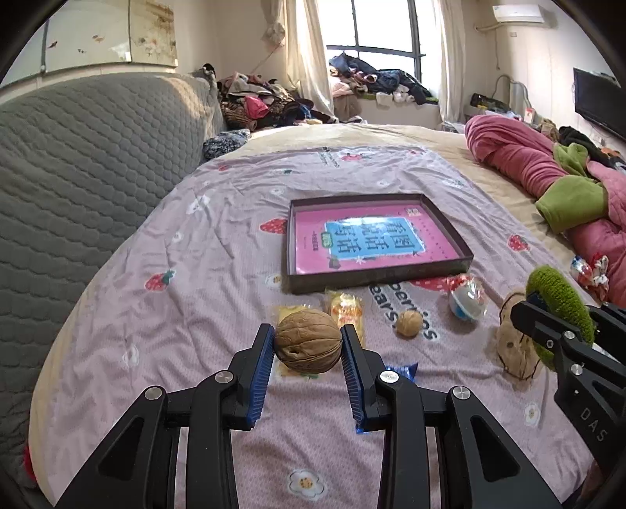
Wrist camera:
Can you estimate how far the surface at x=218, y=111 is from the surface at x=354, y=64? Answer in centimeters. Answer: 205.9
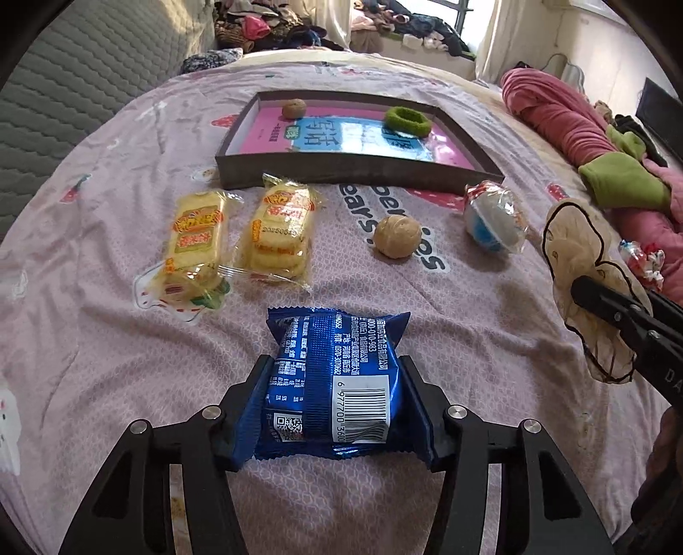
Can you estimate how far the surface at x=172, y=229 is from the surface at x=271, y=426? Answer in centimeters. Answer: 14.2
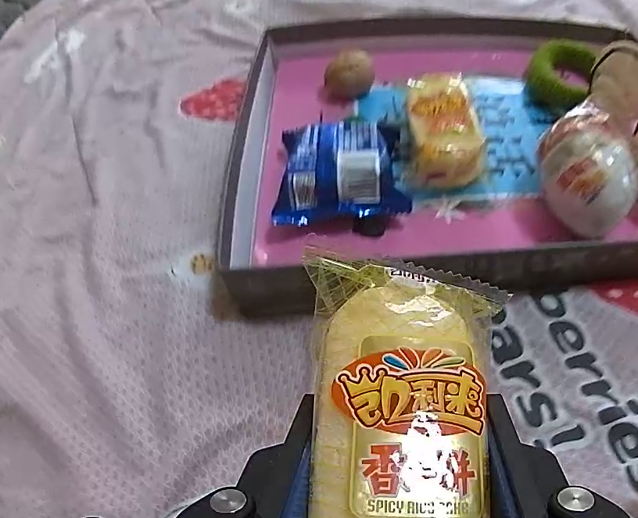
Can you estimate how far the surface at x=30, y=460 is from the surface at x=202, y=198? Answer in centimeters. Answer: 17.5
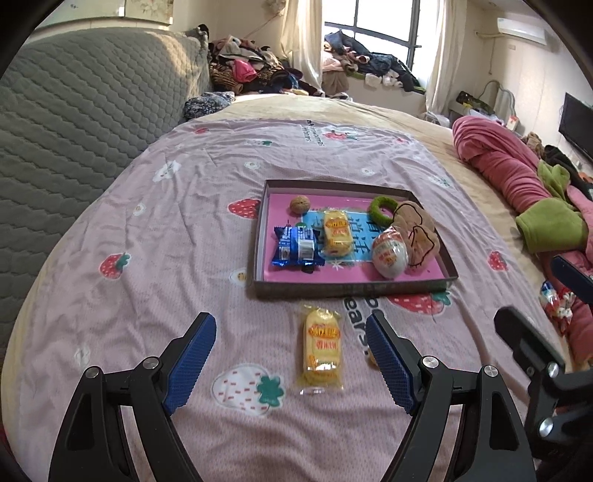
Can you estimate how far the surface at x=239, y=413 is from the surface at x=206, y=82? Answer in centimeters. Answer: 168.7
